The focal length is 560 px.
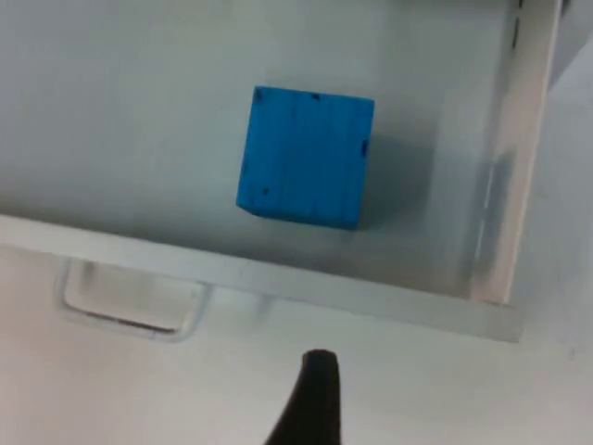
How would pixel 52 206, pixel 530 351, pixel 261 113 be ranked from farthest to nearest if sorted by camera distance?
pixel 52 206, pixel 530 351, pixel 261 113

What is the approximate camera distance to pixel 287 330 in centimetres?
28.6

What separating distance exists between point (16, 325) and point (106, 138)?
11.2cm

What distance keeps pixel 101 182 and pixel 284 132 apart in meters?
0.137

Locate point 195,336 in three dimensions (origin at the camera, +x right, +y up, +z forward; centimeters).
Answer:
(-5.1, -5.1, 29.1)

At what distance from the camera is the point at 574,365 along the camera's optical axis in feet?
0.881

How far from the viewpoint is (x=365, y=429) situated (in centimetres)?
27.2

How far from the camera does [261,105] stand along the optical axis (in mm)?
227

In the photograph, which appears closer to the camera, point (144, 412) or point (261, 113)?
point (261, 113)

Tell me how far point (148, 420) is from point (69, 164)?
0.481 feet

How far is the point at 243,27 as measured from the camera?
29.6 cm

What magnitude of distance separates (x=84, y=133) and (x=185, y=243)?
0.089 metres

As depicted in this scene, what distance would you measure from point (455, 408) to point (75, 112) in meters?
0.256

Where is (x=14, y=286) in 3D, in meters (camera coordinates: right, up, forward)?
(-0.151, -0.026, 0.306)

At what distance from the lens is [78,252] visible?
238 mm

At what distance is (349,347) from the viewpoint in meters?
0.281

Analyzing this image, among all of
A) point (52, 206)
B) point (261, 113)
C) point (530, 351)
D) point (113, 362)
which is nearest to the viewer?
point (261, 113)

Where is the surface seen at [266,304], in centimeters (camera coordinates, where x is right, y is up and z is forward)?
(-1.5, -3.4, 29.1)

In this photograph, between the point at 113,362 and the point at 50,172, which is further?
the point at 50,172

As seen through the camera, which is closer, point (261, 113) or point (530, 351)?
point (261, 113)

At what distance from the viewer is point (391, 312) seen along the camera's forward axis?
221 millimetres

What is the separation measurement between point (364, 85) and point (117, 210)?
14.9 centimetres

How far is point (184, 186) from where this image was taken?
30.9 cm
